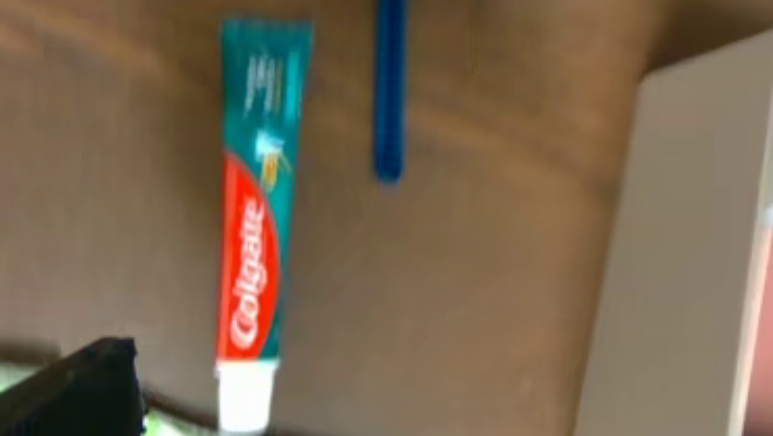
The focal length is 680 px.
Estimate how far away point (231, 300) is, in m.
0.228
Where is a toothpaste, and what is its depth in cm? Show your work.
Location: (267, 47)
Edges: (259, 433), (267, 24)
Apparent size = sqrt((267 - 259)^2 + (433 - 24)^2) = 409 px
Real size: about 14.5 cm
Distance from the camera = focal length * real size / apparent size = 680 * 14.5 / 409 = 24.1 cm
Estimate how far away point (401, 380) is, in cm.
26.2
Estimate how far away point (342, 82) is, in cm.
27.2
